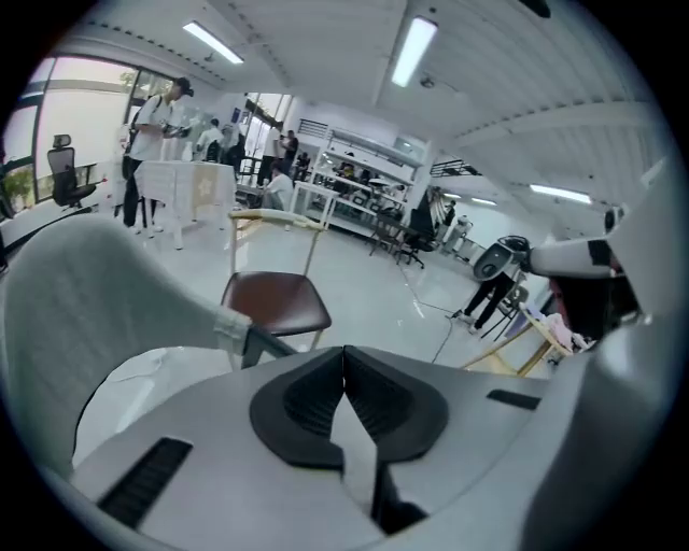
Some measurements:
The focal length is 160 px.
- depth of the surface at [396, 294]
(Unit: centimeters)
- 183.8 centimeters
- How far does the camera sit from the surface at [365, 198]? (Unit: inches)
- 118.4 inches
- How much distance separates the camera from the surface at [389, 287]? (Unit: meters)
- 1.914 meters
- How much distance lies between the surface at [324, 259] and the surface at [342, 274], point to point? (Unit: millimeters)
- 328 millimeters
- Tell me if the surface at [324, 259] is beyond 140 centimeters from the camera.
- yes
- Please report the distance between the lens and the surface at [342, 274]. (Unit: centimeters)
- 180.5 centimeters
